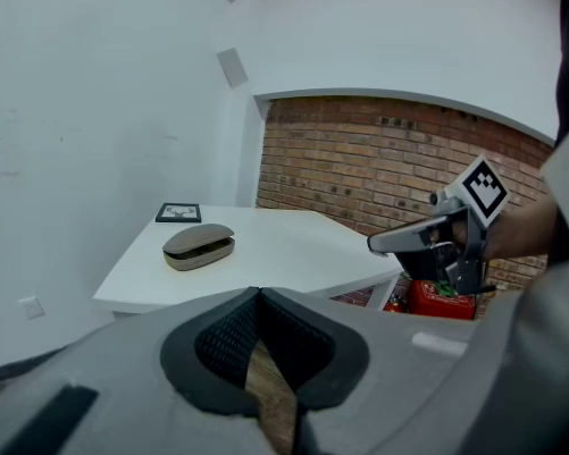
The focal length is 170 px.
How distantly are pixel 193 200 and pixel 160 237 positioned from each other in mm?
553

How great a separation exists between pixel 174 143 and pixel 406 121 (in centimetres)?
117.3

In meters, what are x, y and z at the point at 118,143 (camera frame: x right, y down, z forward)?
(-0.634, -0.311, 0.428)

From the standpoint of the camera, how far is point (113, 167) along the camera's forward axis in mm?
440

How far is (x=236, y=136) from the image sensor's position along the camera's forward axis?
35.03 inches

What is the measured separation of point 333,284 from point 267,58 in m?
1.210

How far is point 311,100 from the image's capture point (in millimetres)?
858

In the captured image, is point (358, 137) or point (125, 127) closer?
point (125, 127)

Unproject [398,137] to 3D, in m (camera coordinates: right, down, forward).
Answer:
(0.599, -0.437, 0.744)

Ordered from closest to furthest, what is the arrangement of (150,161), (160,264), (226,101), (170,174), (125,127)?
(160,264), (125,127), (150,161), (170,174), (226,101)

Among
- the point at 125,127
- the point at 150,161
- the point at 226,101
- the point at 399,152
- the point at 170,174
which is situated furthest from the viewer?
the point at 226,101

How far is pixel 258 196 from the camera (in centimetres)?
115.1

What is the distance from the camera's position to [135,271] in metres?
0.248

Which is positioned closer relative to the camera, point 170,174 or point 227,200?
point 170,174

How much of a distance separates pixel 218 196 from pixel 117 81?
0.819m

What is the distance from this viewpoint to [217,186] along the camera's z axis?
3.299 feet

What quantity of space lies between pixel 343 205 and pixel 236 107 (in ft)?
2.801

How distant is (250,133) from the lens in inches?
36.62

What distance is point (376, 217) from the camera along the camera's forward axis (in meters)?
0.883

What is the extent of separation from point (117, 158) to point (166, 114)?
11.91 inches

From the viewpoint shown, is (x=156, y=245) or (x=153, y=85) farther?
(x=153, y=85)

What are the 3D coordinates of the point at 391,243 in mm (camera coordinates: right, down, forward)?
(128, 21, 195)

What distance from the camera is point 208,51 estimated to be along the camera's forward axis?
0.583m
